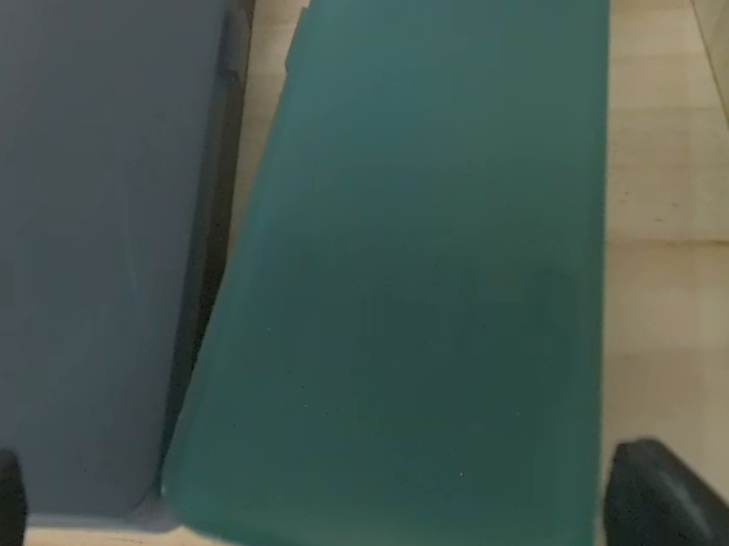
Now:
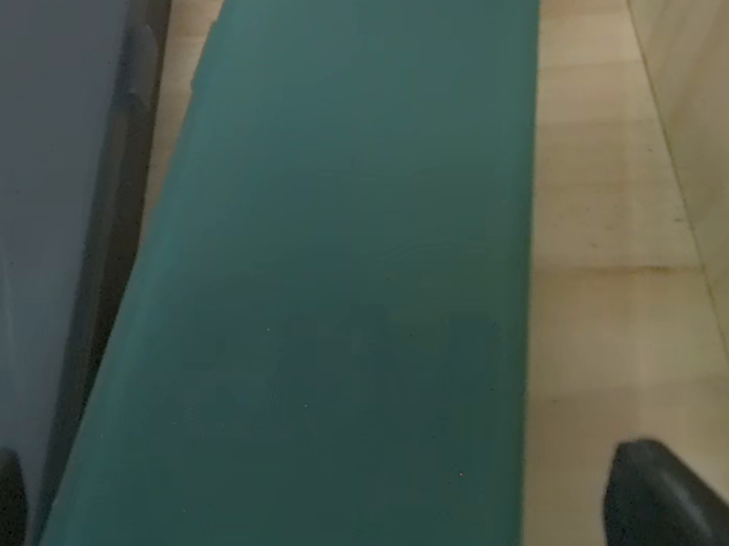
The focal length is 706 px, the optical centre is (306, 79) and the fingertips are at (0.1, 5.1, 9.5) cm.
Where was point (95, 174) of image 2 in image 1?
[202, 140]
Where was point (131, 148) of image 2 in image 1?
[230, 120]
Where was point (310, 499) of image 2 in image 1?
[407, 424]
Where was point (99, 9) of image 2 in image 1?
out of view
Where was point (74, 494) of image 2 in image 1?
[194, 412]
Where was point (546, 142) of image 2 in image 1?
[617, 126]
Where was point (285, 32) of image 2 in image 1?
[372, 17]
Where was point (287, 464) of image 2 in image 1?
[385, 394]
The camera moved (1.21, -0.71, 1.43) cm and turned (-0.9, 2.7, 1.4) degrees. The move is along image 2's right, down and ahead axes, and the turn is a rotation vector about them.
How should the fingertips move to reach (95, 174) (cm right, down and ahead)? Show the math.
In image 1: (202, 140)
Lens distortion: small
Without the rotation = (202, 140) rotated by (0.9, -2.7, -1.4) degrees = (169, 132)
Parallax in x = 169 − 95 = 74 px
Pixels from centre = 169 − 306 = -137 px
Depth = (focal length × move right − pixels from centre × move ahead) / parallax = (706 × 1.21 − (-137) × 1.43) / 74 = (854.26 − (-195.91)) / 74 = 1050.17 / 74 = 14.2 cm
Right of the camera = (x − centre x) × depth / focal length = (95 − 306) × 14.2 / 706 = -4.2 cm
Down from the camera = (y − centre y) × depth / focal length = (174 − 79) × 14.2 / 706 = 1.9 cm
Offset = (right, down, depth) − fingertips = (-4.2, 1.9, 14.2) − (0.1, 5.1, 9.5) = (-4.3, -3.2, 4.7) cm
Between the fingers? no
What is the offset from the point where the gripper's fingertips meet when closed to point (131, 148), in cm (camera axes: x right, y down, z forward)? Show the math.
In image 1: (230, 120)
Lens distortion: small
Without the rotation = (230, 120) rotated by (0.9, -2.7, -1.4) degrees = (197, 111)
Parallax in x = 197 − 131 = 66 px
Pixels from centre = 197 − 306 = -109 px
Depth = (focal length × move right − pixels from centre × move ahead) / parallax = (706 × 1.21 − (-109) × 1.43) / 66 = (854.26 − (-155.87)) / 66 = 1010.13 / 66 = 15.3 cm
Right of the camera = (x − centre x) × depth / focal length = (131 − 306) × 15.3 / 706 = -3.8 cm
Down from the camera = (y − centre y) × depth / focal length = (148 − 79) × 15.3 / 706 = 1.5 cm
Offset = (right, down, depth) − fingertips = (-3.8, 1.5, 15.3) − (0.1, 5.1, 9.5) = (-3.9, -3.6, 5.8) cm
Between the fingers? no
